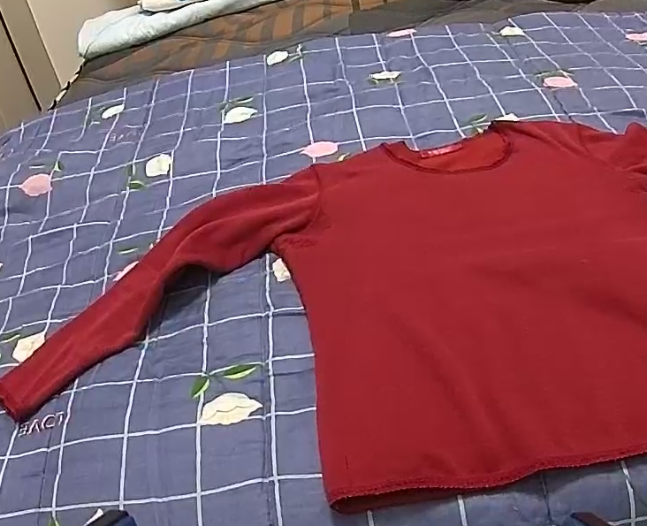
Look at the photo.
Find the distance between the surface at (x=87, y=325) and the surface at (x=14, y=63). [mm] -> About 1815 millimeters.
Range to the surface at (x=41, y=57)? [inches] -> The surface at (x=41, y=57) sits about 91 inches away.
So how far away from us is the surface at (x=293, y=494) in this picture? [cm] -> It's about 48 centimeters away.
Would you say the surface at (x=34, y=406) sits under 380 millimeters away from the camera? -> No
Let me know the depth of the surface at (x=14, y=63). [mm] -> Looks like 2091 millimeters.
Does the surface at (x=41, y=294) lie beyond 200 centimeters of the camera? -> No
